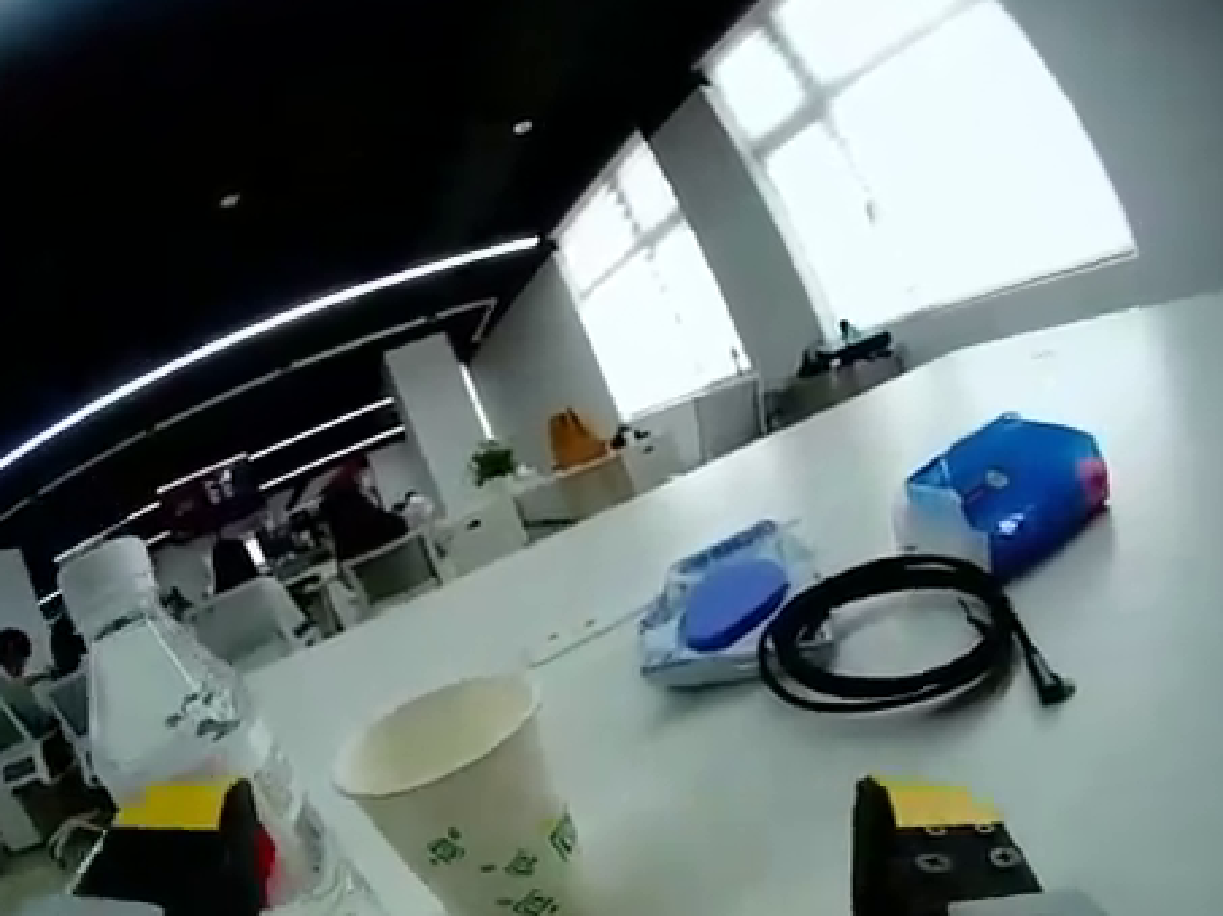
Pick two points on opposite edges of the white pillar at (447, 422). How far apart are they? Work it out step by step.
Real size ≈ 67.9 cm
Endpoints: (408, 437), (474, 413)
Apparent size = √((474 - 408)² + (437 - 413)²) = 70 px
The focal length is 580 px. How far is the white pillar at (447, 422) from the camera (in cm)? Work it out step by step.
Distance from the camera = focal length · real size / apparent size = 580 · 67.9 / 70 = 562.6 cm
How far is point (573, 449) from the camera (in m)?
3.569
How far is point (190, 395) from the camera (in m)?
4.266
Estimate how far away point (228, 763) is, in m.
0.131
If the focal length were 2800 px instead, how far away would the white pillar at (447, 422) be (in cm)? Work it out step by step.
Distance from the camera = focal length · real size / apparent size = 2800 · 67.9 / 70 = 2716.0 cm
